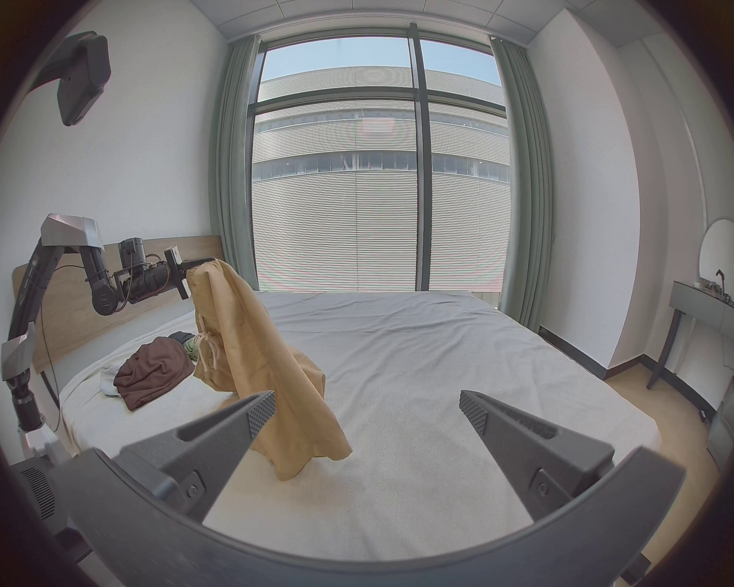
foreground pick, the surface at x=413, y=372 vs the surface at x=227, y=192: the surface at x=413, y=372
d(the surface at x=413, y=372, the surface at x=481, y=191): 1.51 metres
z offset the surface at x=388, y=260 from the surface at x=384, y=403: 1.15 metres
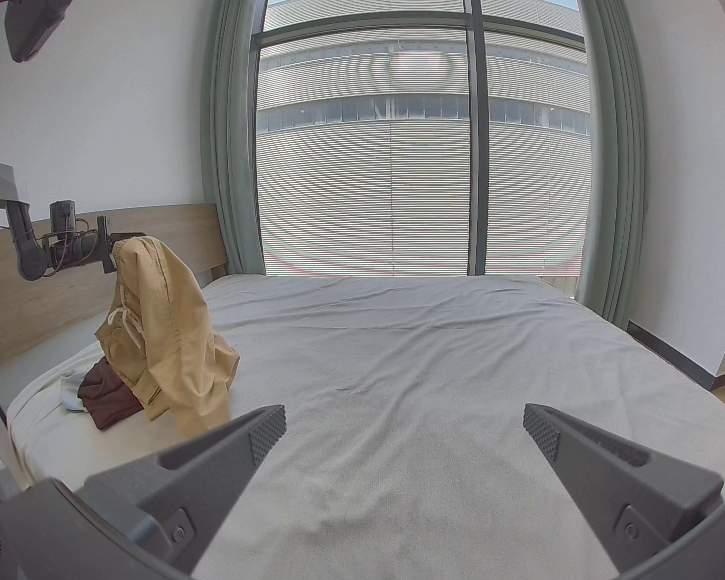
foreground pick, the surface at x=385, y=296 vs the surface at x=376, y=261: the surface at x=385, y=296
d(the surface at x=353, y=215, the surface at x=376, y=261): 0.32 metres
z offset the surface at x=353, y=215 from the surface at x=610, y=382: 1.16 metres
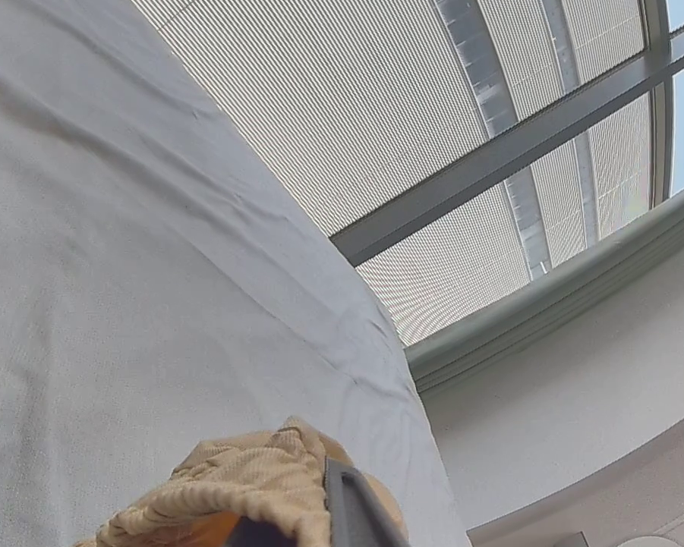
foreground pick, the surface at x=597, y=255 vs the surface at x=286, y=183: the surface at x=286, y=183
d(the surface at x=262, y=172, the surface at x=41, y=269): 0.85 metres
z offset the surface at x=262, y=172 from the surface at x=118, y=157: 0.63 metres
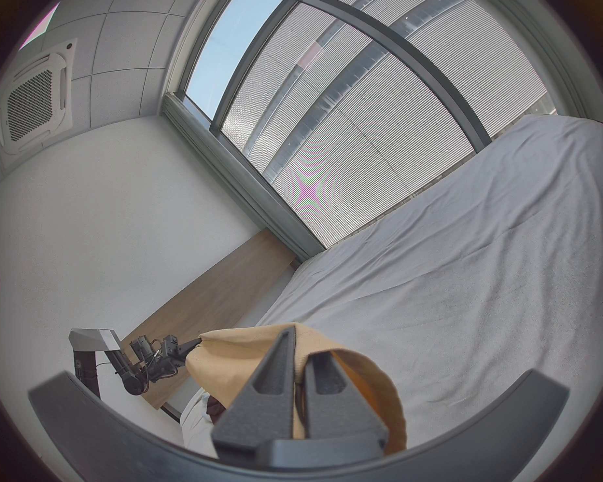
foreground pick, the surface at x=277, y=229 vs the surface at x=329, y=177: the surface at x=329, y=177
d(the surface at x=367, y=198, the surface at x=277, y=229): 0.78 metres
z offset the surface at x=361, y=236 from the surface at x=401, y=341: 0.74 metres
